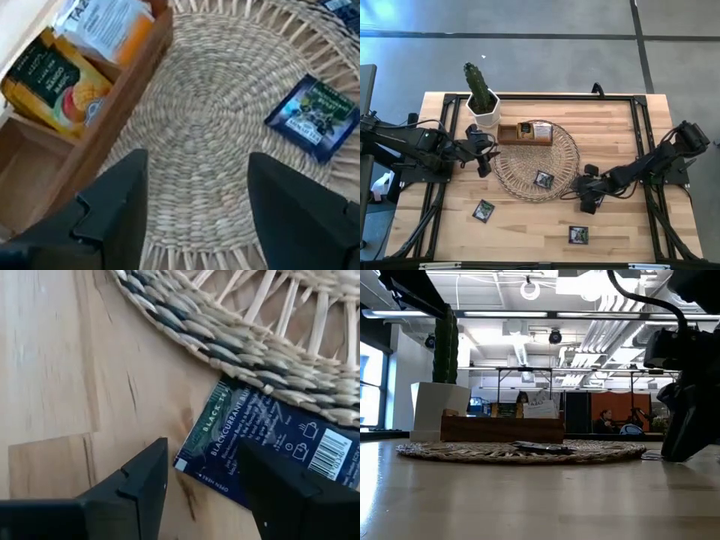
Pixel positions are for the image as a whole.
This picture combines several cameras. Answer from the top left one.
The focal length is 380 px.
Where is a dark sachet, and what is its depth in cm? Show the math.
Position in the image: (317, 115)
Edge pixels: (287, 96), (345, 139)
Size in the image = sqrt((345 - 287)^2 + (139 - 96)^2) = 72 px
Physical size ≈ 6.2 cm
Distance from the camera = focal length * physical size / size in the image = 380 * 6.2 / 72 = 32.7 cm
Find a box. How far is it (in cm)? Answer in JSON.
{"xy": [59, 137], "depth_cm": 29.2}
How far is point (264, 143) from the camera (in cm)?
33.0
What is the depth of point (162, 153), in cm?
32.6
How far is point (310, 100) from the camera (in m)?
0.346
